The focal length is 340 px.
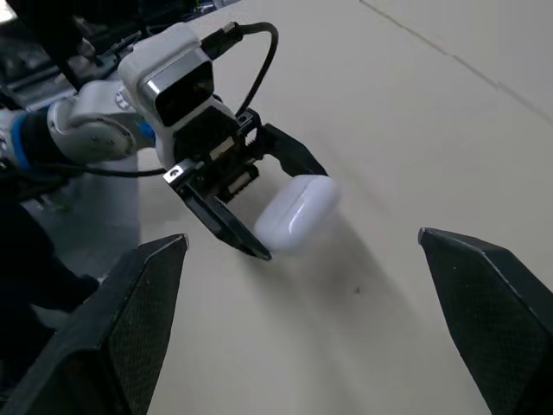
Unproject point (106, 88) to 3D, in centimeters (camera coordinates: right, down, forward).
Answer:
(-14.7, -10.3, 28.5)

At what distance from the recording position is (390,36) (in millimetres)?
446

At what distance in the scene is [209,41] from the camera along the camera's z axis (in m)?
0.202

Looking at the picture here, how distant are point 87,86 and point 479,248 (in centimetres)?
32.6

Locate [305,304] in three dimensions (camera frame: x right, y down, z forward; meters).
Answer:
(0.020, 0.070, 0.244)

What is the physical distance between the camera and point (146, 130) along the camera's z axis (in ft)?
0.908

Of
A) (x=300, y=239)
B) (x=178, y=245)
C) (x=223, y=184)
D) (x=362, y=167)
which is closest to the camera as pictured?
(x=178, y=245)

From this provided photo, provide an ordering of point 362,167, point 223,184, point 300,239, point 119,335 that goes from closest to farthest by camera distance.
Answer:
point 119,335
point 300,239
point 223,184
point 362,167

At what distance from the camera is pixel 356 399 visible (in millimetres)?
196

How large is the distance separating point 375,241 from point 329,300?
0.197 ft

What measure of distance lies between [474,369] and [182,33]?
0.644ft

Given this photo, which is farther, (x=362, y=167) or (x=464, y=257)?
(x=362, y=167)

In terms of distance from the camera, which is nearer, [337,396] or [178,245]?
[178,245]

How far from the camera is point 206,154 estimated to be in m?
0.216

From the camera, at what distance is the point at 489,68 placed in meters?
0.358

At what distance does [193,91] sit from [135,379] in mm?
167

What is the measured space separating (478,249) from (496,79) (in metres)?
0.354

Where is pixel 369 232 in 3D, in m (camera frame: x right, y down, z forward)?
(0.073, 0.019, 0.269)

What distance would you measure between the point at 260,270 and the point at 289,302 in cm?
3.7

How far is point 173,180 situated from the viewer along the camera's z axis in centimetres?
21.2

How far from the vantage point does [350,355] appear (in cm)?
21.5

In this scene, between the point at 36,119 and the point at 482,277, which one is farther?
the point at 36,119

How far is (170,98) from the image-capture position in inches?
7.37
